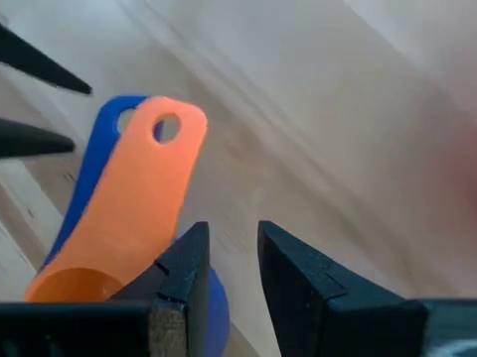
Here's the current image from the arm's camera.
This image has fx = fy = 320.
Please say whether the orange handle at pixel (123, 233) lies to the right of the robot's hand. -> no
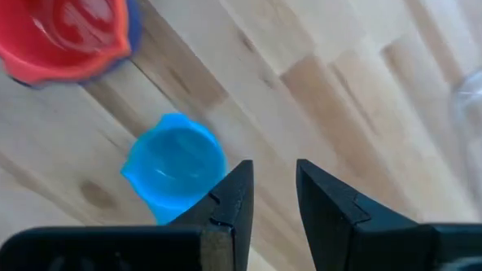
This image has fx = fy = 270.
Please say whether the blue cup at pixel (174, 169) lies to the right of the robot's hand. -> no
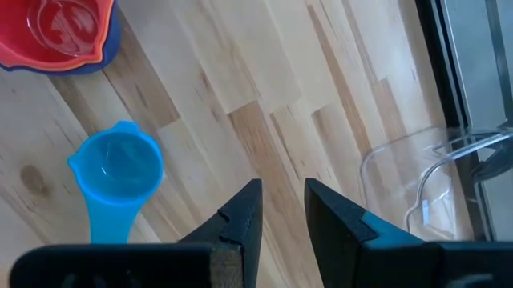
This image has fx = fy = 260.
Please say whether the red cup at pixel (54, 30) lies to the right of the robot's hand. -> no
